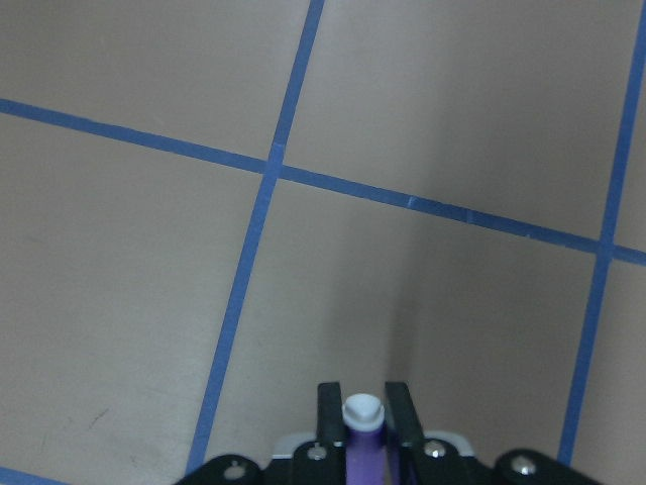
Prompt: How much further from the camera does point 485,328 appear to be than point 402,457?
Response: Point 485,328 is 8.3 in farther back.

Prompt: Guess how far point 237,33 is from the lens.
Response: That's 13.3 in.

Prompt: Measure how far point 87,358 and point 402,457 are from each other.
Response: Roughly 10.9 in in a straight line.

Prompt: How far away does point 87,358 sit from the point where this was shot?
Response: Around 12.7 in.

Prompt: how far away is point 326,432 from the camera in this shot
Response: 4.9 in or so.

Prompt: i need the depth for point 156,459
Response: Around 12.6 in.

